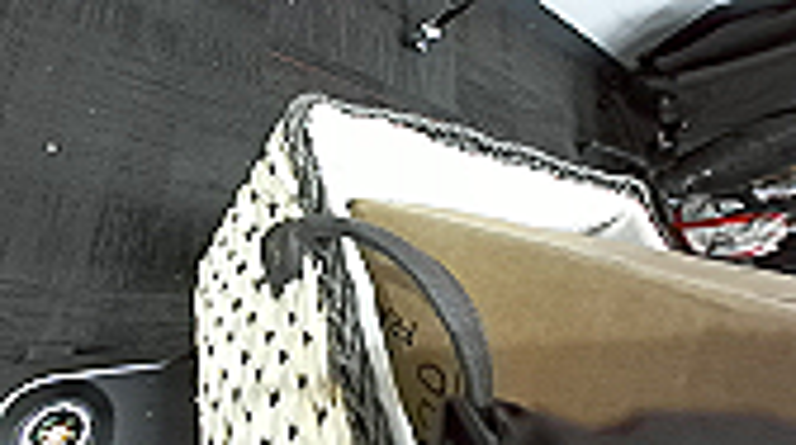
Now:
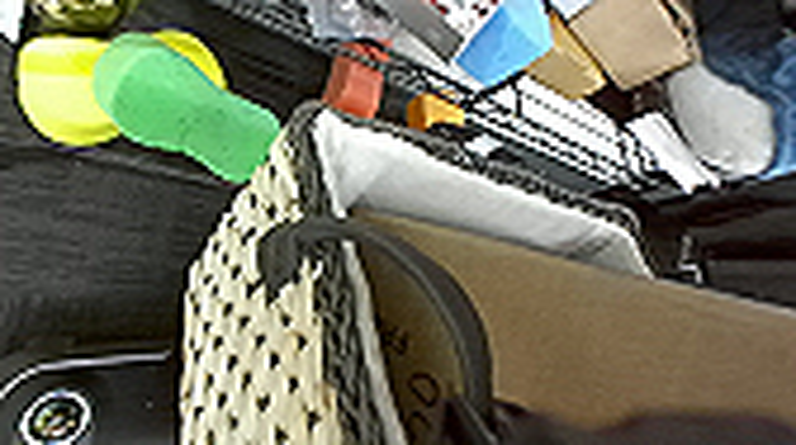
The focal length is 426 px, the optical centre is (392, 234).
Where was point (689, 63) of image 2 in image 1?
out of view
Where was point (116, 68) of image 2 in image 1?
out of view
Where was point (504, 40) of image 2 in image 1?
out of view
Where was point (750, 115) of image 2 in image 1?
out of view
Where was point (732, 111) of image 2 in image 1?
out of view
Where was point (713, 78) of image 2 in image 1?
out of view
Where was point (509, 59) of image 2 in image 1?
out of view
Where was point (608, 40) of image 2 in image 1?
out of view
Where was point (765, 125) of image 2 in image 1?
out of view
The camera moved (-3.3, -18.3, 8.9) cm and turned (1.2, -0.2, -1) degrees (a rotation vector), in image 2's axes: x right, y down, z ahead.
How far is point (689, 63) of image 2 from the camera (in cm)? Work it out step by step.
Match in image 1: out of view, so can't triangulate
Depth by eye ≈ 49.9 cm
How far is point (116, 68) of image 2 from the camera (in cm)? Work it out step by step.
Match in image 1: out of view, so can't triangulate
Depth by eye ≈ 44.2 cm
